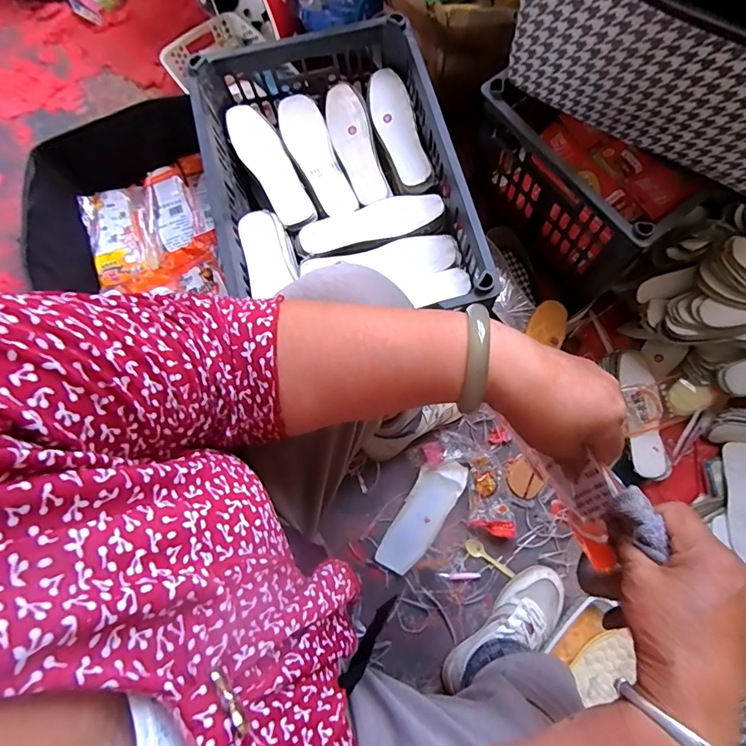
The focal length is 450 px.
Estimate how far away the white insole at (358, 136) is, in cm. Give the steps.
Opposite edges: (336, 84), (373, 203)
Actual span ~ 20.4 cm
Apparent span = sqrt((373 - 336)**2 + (203 - 84)**2) = 125 px
Distance from the camera = focal length * actual span / apparent span = 450 * 20.4 / 125 = 73.4 cm
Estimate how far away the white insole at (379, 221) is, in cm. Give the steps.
Opposite edges: (299, 247), (443, 202)
Actual span ~ 23.3 cm
Apparent span = sqrt((443 - 299)**2 + (247 - 202)**2) = 151 px
Distance from the camera = focal length * actual span / apparent span = 450 * 23.3 / 151 = 69.4 cm
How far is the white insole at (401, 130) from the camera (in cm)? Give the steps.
Opposite edges: (378, 70), (417, 192)
Actual span ~ 20.6 cm
Apparent span = sqrt((417 - 378)**2 + (192 - 70)**2) = 128 px
Distance from the camera = focal length * actual span / apparent span = 450 * 20.6 / 128 = 72.4 cm
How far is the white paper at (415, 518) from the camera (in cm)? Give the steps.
Opposite edges: (453, 461), (391, 571)
Actual span ~ 21.3 cm
Apparent span = sqrt((453 - 391)**2 + (571 - 461)**2) = 126 px
Distance from the camera = focal length * actual span / apparent span = 450 * 21.3 / 126 = 76.1 cm
